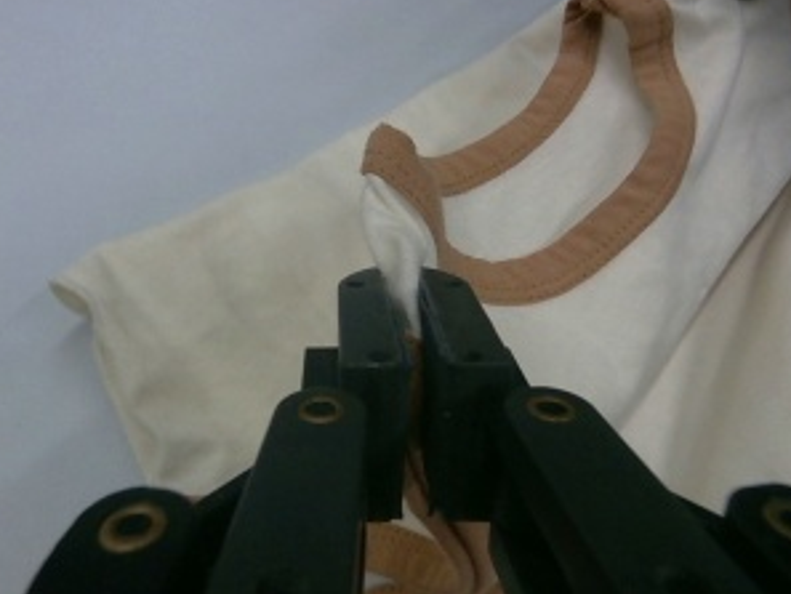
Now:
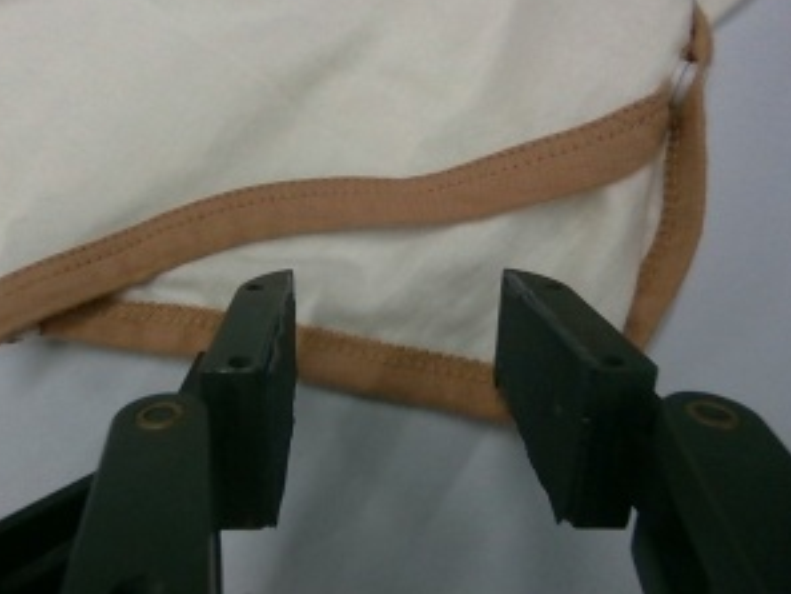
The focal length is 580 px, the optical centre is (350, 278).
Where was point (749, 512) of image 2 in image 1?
on the gripper
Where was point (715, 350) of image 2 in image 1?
out of view
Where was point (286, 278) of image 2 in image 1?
on the gripper
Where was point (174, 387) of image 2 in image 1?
on the gripper
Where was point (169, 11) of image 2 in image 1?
hidden
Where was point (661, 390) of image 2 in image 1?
on the gripper
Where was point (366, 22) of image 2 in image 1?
hidden
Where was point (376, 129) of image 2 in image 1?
hidden
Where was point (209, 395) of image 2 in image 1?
on the gripper
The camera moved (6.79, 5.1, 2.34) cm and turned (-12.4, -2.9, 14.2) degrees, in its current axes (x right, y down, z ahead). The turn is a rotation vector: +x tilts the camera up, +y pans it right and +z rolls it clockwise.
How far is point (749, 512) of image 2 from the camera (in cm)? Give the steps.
Match in image 1: it moves with the camera, so can't triangulate
Depth by eye ~ 5.2 cm
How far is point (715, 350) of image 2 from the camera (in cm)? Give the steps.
Match in image 1: out of view, so can't triangulate
Depth by eye ~ 11.4 cm
